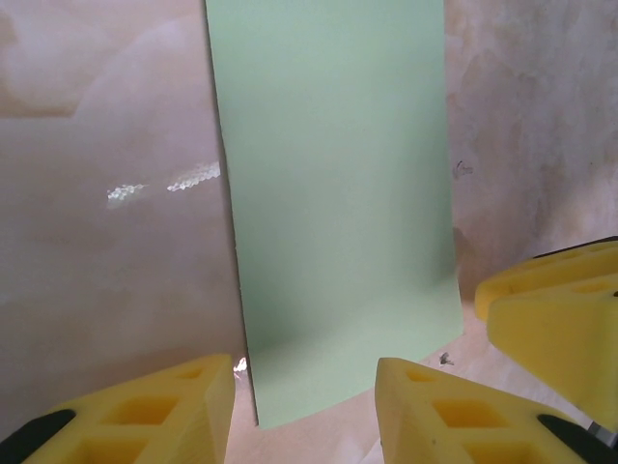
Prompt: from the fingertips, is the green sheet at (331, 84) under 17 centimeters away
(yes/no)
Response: yes

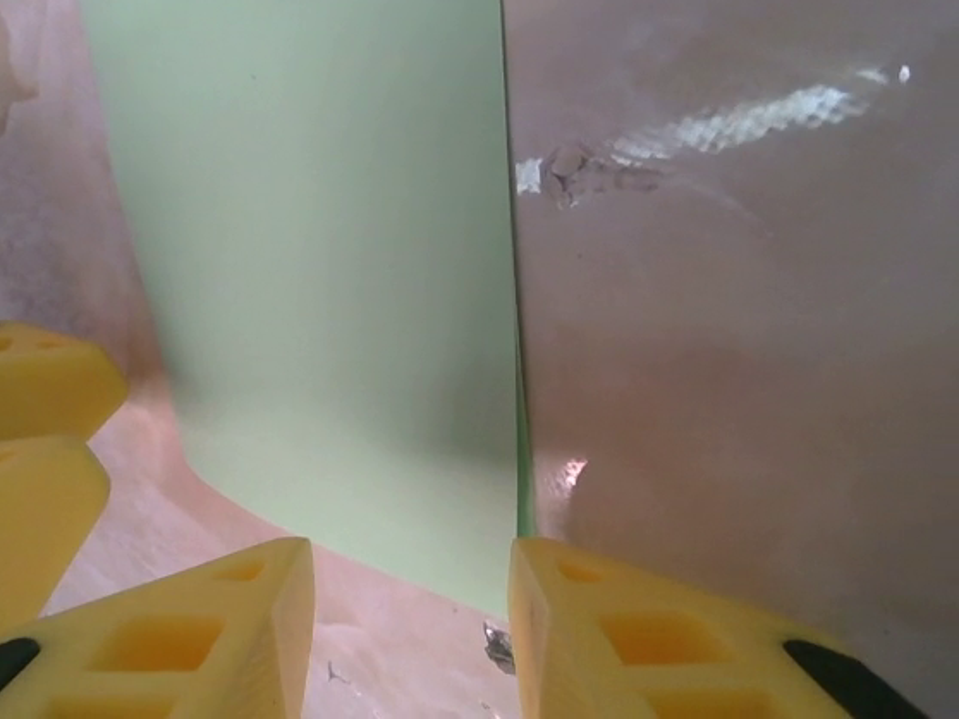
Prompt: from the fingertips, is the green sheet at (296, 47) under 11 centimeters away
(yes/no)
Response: yes

